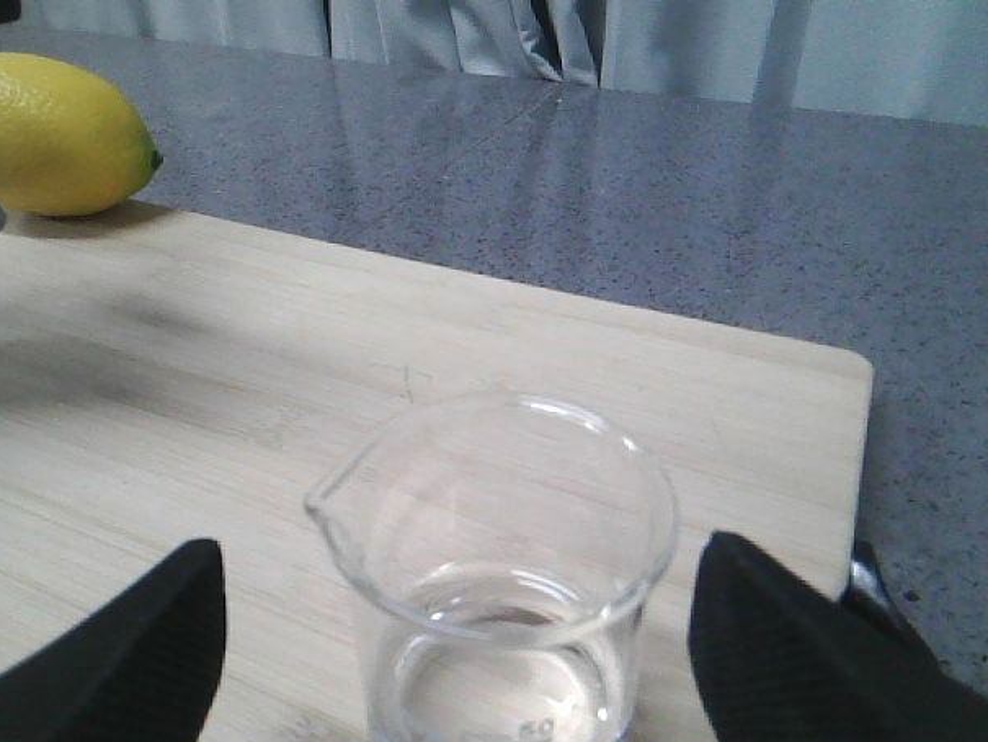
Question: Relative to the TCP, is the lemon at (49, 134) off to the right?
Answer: no

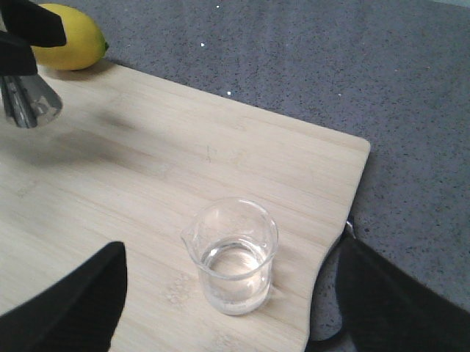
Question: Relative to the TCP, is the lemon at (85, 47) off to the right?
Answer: no

